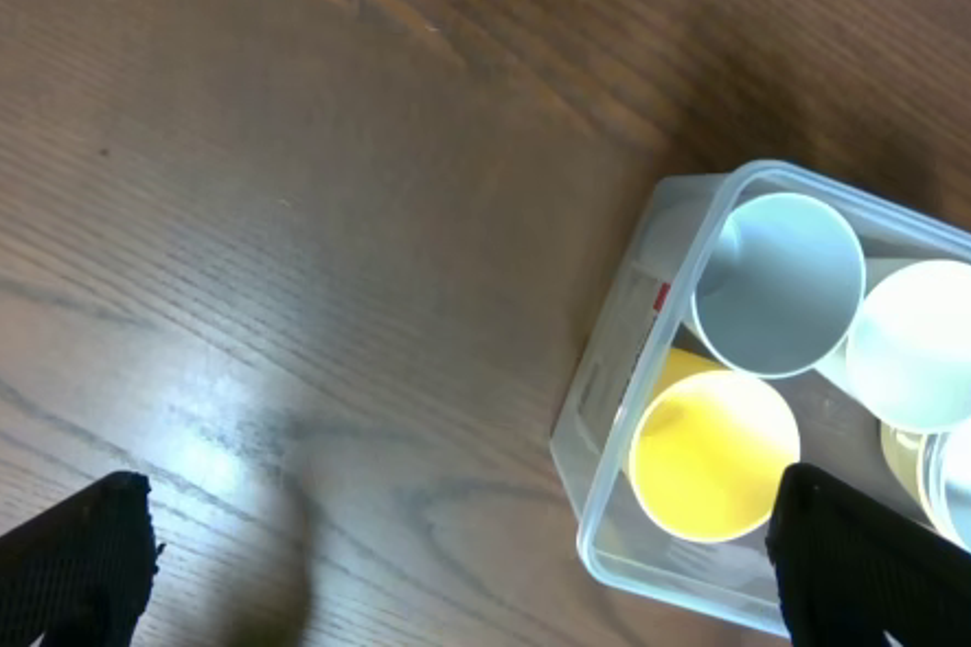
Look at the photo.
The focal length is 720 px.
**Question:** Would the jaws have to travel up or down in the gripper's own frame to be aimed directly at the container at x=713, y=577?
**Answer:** Down.

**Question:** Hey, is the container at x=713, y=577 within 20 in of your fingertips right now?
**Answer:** Yes.

